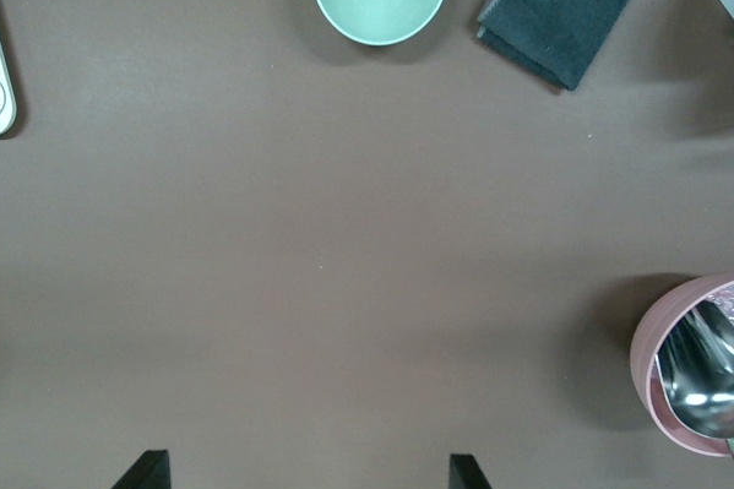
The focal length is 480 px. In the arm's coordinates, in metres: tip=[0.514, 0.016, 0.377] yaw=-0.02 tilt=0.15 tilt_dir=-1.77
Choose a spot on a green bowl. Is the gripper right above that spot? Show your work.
Green bowl: pixel (368, 20)
Spot straight below the gripper: (340, 256)
Gap right in the picture ≈ 0.031 m
Gap up in the picture ≈ 0.234 m
Picture right, in the arm's axes = (cos(yaw), sin(yaw)) = (cos(-0.02), sin(-0.02)) = (1.000, -0.020)
Picture up, in the arm's axes = (-sin(yaw), cos(yaw)) = (0.020, 1.000)
Move = gap right × picture right + gap up × picture up = 0.031 × (1.000, -0.020) + 0.234 × (0.020, 1.000) = (0.036, 0.233) m
New position = tip + move = (0.514, 0.016) + (0.036, 0.233) = (0.550, 0.249) m
Length of the move = √(0.036² + 0.233²) = 0.236 m
Lined up (within 0.02 m)? 0.236 ≥ 0.02, so no
